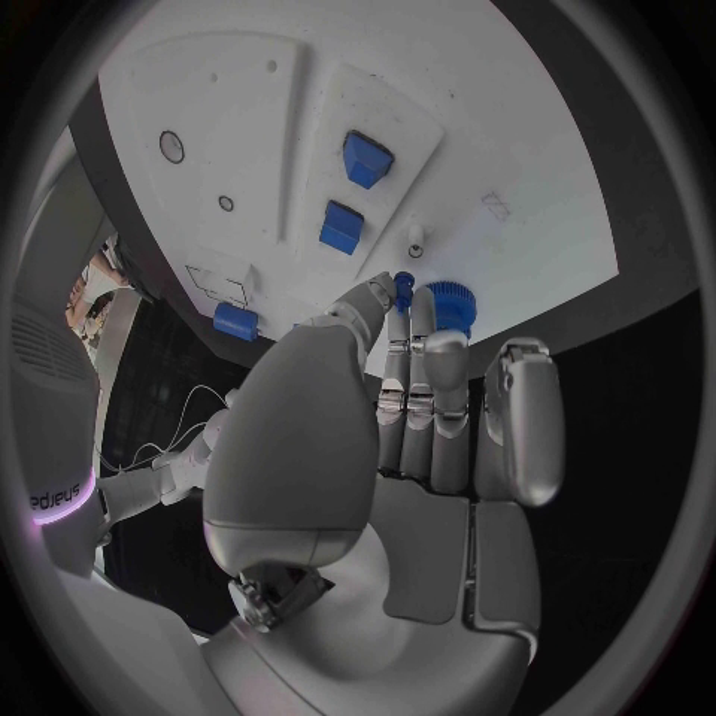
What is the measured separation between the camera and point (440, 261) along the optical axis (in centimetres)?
13.4

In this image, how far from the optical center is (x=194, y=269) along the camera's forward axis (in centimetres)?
14.7

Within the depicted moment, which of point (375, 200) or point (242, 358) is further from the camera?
point (242, 358)

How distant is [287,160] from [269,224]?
4.3cm

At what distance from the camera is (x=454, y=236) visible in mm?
113

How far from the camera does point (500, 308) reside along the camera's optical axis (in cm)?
15.6

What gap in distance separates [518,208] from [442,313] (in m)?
0.087

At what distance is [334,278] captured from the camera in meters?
0.161

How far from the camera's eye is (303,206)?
0.105 metres

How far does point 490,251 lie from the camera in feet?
0.373

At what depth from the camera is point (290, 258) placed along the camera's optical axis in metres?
0.158

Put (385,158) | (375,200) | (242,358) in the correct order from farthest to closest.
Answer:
(242,358) → (375,200) → (385,158)

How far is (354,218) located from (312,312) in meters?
0.136

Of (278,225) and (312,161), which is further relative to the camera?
(278,225)

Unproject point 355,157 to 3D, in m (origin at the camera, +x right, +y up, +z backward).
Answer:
(-0.002, 0.066, -0.067)

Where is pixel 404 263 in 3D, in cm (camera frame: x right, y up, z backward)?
(3.4, 5.8, -14.4)

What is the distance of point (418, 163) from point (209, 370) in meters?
1.557

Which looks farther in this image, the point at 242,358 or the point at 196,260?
the point at 242,358

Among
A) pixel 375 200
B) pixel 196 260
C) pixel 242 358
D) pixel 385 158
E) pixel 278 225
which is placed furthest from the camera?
pixel 242 358

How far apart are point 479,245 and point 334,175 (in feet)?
0.321

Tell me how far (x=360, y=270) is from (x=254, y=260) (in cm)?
10.0

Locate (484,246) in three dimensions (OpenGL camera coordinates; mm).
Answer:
(84, 61, -112)

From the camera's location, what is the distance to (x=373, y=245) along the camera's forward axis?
0.125 metres
